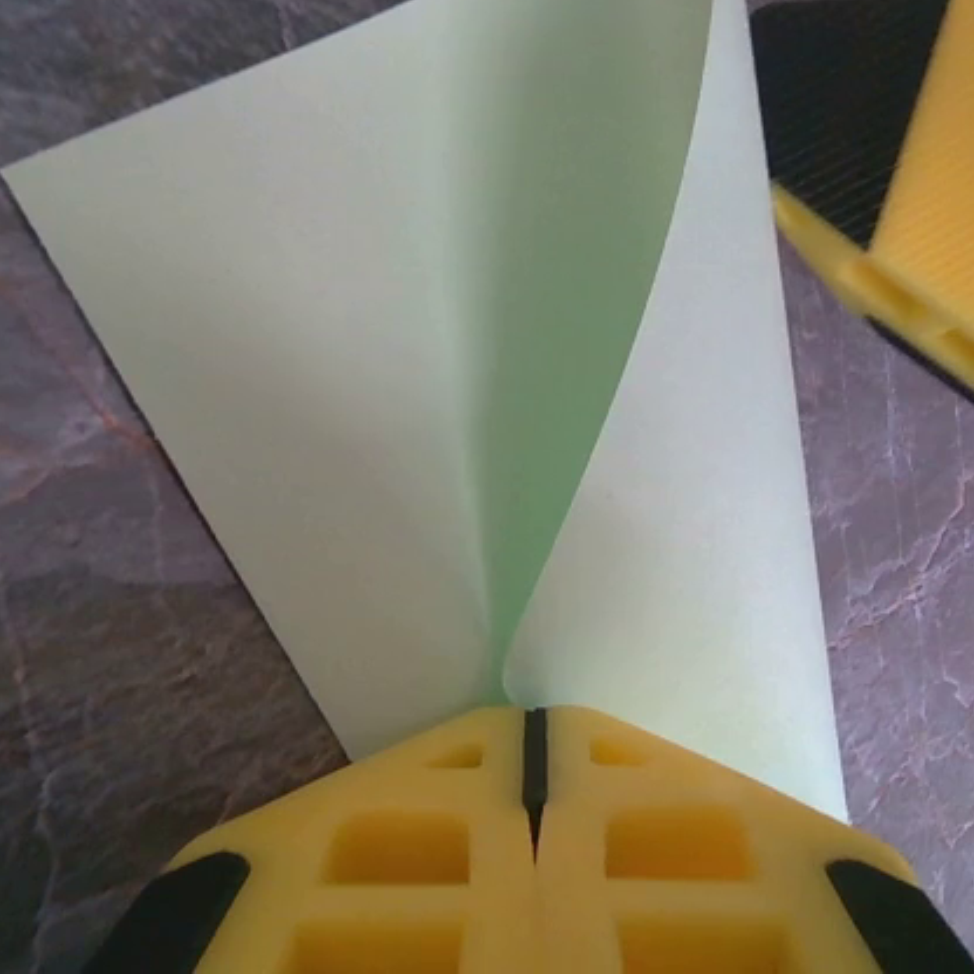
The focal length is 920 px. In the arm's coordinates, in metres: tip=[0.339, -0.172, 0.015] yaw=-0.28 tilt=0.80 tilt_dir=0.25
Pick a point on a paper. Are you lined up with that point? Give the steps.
Paper: at (427, 284)
Going straight down, the gripper lands at: (505, 741)
Error right in the image ≈ -0.011 m
Error up in the image ≈ 0.047 m
Image right, in the arm's axes = (cos(yaw), sin(yaw)) = (cos(-0.28), sin(-0.28)) = (0.961, -0.276)
Image up, in the arm's axes = (-sin(yaw), cos(yaw)) = (0.276, 0.961)
Move = error right × image right + error up × image up = -0.011 × (0.961, -0.276) + 0.047 × (0.276, 0.961) = (0.002, 0.048) m
Target = tip + move = (0.339, -0.172) + (0.002, 0.048) = (0.341, -0.124) m
Length of the move = √(0.002² + 0.048²) = 0.048 m
Lined up (within 0.02 m)? 0.048 ≥ 0.02, so no
